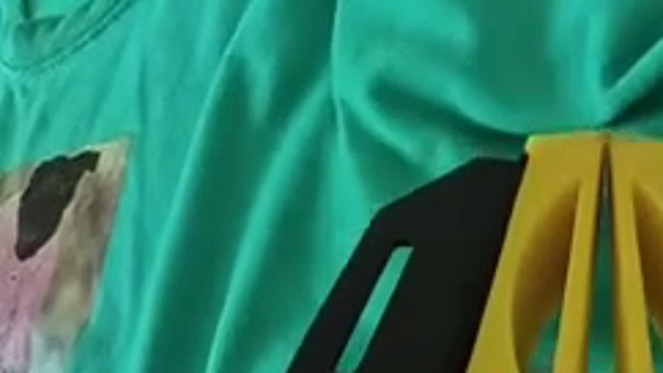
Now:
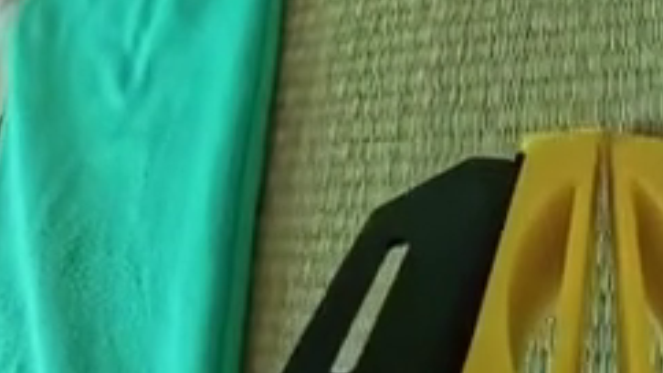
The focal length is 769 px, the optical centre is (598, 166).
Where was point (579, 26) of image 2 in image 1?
out of view
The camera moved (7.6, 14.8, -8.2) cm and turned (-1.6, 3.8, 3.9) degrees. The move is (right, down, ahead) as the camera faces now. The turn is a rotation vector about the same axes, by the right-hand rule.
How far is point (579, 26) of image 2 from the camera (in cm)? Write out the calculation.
Same point in image 1: out of view, so can't triangulate
Depth by eye ≈ 19.0 cm
